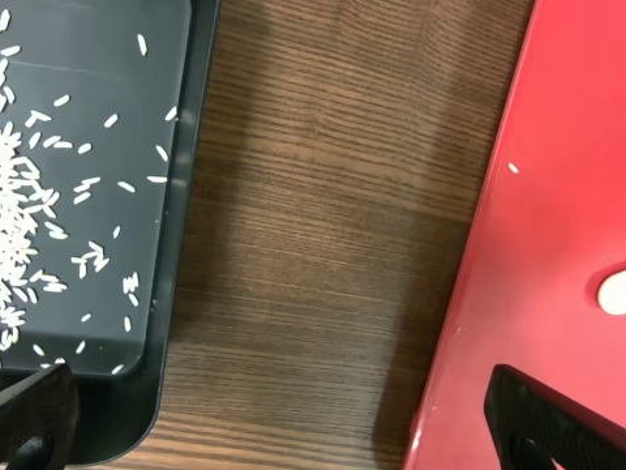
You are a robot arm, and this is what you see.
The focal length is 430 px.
With respect to the gripper, is the red tray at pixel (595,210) located on the left or on the right?
Compared with the jaws, the red tray is off to the right.
Robot, how far forward along the gripper's axis is the red tray from your fingertips in centimetres? A rough figure will do.
In the gripper's forward direction, the gap from the tips to the red tray measures 12 centimeters.
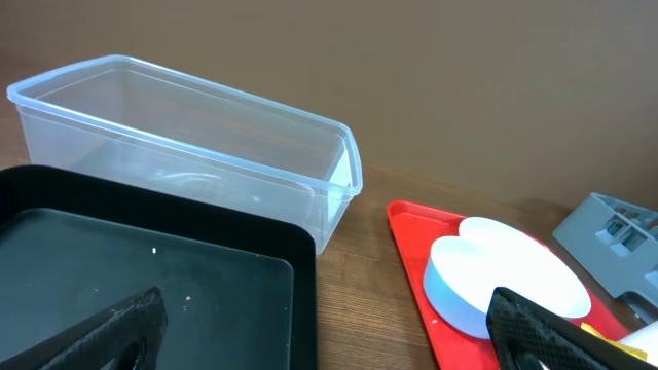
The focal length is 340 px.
With respect to the gripper, is the red tray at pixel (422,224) located on the left or on the right?
Compared with the jaws, the red tray is off to the right.
Robot, how far forward along the gripper's axis is the red tray from your fingertips in centimetres? A rough figure will do.
In the gripper's forward direction, the gap from the tips to the red tray measures 35 centimeters.
